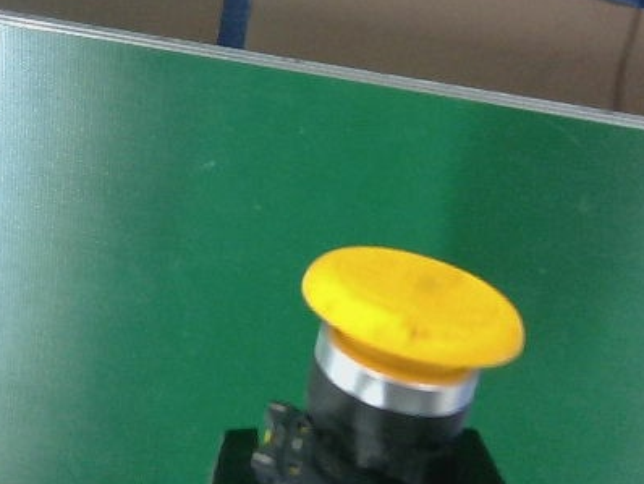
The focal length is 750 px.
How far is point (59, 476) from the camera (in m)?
0.246
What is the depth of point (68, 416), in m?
0.241
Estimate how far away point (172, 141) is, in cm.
21.7
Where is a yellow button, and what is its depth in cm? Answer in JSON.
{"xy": [416, 319], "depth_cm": 14.7}
